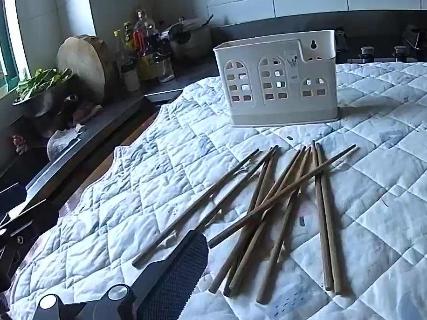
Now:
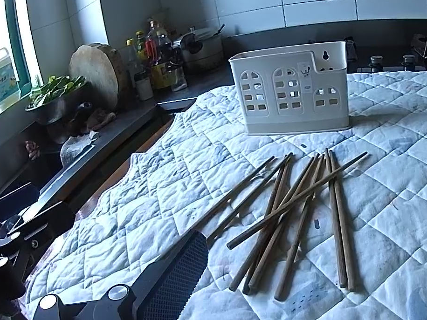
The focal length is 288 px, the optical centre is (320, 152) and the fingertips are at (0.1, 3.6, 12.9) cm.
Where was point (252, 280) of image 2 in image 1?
[233, 281]
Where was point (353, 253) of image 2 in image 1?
[340, 253]
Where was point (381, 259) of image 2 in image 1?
[369, 260]
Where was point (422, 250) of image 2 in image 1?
[413, 250]
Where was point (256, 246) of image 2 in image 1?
[238, 245]
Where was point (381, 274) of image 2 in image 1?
[369, 276]
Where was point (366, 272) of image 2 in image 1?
[353, 274]
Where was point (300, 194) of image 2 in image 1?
[285, 189]
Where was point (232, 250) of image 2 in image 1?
[213, 249]
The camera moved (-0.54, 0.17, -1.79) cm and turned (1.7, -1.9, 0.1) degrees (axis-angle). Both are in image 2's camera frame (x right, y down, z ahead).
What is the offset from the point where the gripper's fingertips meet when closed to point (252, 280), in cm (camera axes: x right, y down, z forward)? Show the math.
In image 1: (233, 281)
Lens distortion: too large to triangulate
Depth by eye ≈ 24.0 cm
Right of the camera ≈ -6.2 cm
Down from the camera ≈ 11.8 cm
Offset = (right, down, depth) − fingertips = (-6.2, 11.8, 24.0) − (0.1, 3.6, 12.9) = (-6.3, 8.2, 11.1) cm
Between the fingers? no
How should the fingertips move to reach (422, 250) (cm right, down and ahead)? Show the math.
In image 1: (413, 250)
Lens distortion: too large to triangulate
Depth by eye ≈ 25.8 cm
Right of the camera ≈ 9.9 cm
Down from the camera ≈ 9.6 cm
Offset = (right, down, depth) − fingertips = (9.9, 9.6, 25.8) − (0.1, 3.6, 12.9) = (9.8, 6.0, 12.9) cm
Between the fingers? no
